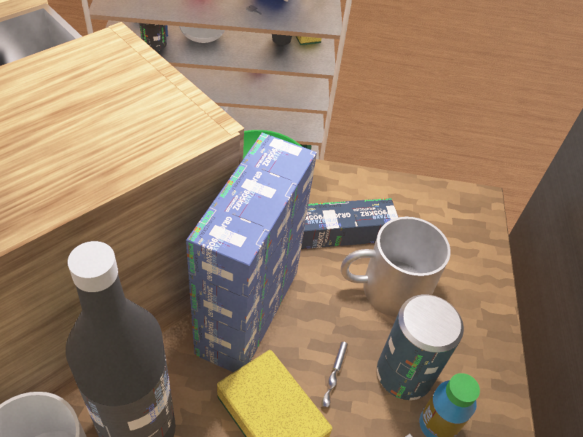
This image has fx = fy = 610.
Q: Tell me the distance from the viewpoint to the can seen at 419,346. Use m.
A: approx. 0.592 meters
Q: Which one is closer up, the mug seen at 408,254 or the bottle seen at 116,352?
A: the bottle
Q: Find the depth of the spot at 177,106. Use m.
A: approx. 0.584 meters
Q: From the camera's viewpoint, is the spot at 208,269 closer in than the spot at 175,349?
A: yes
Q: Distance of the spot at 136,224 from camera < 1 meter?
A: yes
